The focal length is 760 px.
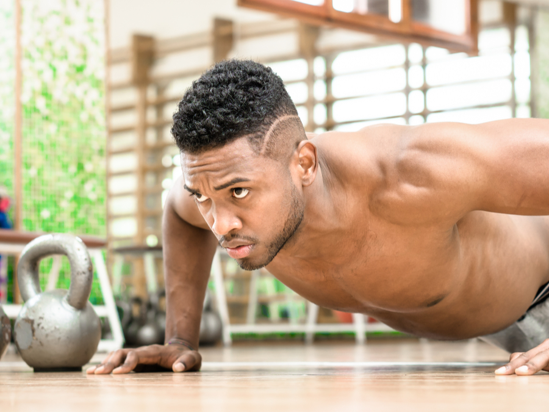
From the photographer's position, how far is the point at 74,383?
3.38ft

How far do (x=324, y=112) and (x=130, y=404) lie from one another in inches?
209

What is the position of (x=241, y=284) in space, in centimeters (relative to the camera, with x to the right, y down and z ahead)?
(-26, 62, 599)

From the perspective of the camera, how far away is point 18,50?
4164 mm

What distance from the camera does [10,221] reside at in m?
4.05

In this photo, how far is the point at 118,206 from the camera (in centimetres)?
637

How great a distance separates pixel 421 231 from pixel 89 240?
2.14 meters

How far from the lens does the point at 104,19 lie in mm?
4479

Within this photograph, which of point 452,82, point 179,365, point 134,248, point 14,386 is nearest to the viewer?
point 14,386

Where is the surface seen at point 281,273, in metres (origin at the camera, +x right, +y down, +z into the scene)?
(0.01, 0.13, 1.43)

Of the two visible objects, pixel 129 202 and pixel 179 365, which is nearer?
pixel 179 365

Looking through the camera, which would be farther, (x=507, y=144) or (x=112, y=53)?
(x=112, y=53)

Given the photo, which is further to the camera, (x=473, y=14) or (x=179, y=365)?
(x=473, y=14)

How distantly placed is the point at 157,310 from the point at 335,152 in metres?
2.98

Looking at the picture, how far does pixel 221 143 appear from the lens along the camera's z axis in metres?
1.06

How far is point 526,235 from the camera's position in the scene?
4.81ft

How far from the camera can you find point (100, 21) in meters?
4.47

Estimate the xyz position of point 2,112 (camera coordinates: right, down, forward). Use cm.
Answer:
(-147, -50, 419)

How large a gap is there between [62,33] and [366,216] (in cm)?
349

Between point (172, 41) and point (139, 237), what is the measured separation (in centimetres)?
159

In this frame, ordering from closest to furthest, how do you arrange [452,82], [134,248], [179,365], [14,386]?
[14,386] < [179,365] < [134,248] < [452,82]

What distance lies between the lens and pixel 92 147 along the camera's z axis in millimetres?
4392

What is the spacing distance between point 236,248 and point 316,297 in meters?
0.37
